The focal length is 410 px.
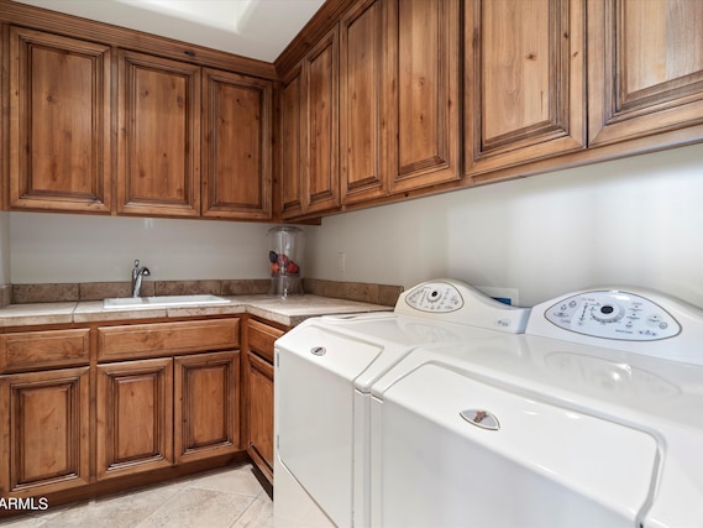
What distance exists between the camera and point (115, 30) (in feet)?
7.25

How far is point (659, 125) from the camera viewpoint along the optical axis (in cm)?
88

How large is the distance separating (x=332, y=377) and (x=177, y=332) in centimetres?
129

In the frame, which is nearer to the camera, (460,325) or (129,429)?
(460,325)

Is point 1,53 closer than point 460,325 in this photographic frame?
No

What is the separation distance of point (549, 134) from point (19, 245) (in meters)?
2.65

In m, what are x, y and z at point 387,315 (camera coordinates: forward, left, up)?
(1.64, -0.14, -0.21)

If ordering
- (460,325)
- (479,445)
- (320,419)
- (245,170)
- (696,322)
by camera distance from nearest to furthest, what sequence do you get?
(479,445), (696,322), (320,419), (460,325), (245,170)

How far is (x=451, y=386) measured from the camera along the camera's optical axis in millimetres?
833

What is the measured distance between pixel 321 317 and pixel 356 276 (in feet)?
2.38

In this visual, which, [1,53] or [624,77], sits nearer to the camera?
[624,77]

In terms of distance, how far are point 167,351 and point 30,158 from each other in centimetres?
119

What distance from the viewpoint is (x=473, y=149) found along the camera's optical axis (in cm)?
132

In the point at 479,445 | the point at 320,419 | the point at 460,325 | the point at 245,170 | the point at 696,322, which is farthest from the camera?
the point at 245,170

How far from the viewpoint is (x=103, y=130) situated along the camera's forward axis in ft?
7.37

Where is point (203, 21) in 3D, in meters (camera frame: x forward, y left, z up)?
(2.17, 0.78, 1.27)

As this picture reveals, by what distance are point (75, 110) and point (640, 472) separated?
269cm

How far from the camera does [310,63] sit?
2271 millimetres

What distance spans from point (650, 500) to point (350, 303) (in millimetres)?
1805

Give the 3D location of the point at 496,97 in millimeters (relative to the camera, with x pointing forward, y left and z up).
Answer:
(1239, -436, 502)

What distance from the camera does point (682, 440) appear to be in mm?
525

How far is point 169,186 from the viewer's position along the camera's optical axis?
2.41m

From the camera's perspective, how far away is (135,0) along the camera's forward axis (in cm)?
200
